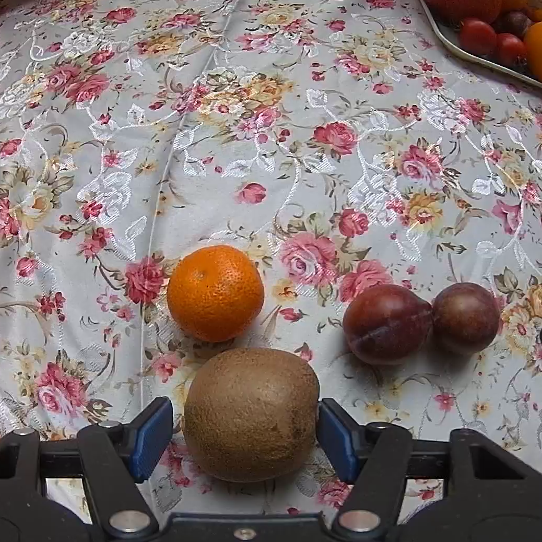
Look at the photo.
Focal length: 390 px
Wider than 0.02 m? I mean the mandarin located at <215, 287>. yes
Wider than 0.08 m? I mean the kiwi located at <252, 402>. no
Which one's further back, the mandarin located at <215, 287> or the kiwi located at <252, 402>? Probably the mandarin.
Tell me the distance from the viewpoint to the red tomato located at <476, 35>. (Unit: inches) 7.9 in from the camera.
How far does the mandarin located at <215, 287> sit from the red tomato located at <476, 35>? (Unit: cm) ~28.2 cm
